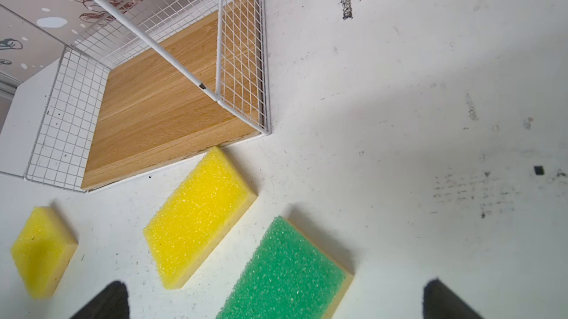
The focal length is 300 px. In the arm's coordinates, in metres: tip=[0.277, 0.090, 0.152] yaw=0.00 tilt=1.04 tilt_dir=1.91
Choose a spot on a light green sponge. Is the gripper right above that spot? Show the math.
Light green sponge: pixel (275, 305)
Going straight down, the gripper lands at: (373, 292)
Gap right in the image ≈ -0.067 m
Gap up in the image ≈ -0.008 m
Image right, in the arm's axes = (cos(yaw), sin(yaw)) = (cos(0.00), sin(0.00)) = (1.000, 0.000)
Image up, in the arm's axes = (-sin(yaw), cos(yaw)) = (0.000, 1.000)
Move = gap right × image right + gap up × image up = -0.067 × (1.000, 0.000) + (-0.008) × (0.000, 1.000) = (-0.067, -0.008) m
New position = tip + move = (0.277, 0.090) + (-0.067, -0.008) = (0.210, 0.082) m
Distance to move = √((-0.067)² + (-0.008)²) = 0.067 m
Lined up (within 0.02 m)? 0.067 ≥ 0.02, so no
